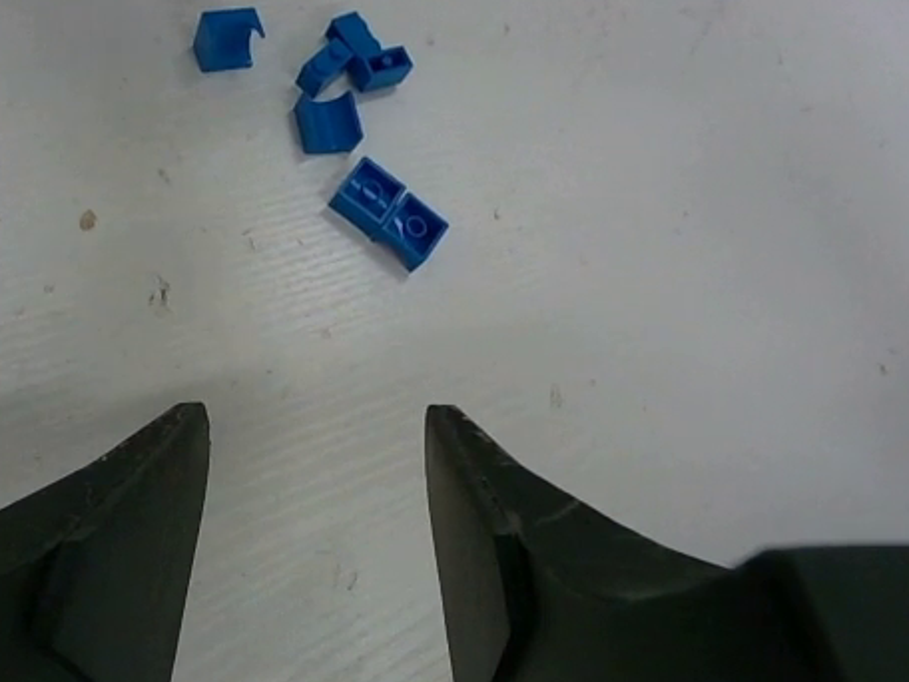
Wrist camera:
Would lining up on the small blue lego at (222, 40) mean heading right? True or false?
False.
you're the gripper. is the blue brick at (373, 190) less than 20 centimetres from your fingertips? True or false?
True.
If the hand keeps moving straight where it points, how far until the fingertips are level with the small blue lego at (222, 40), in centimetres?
Around 12.0 centimetres.
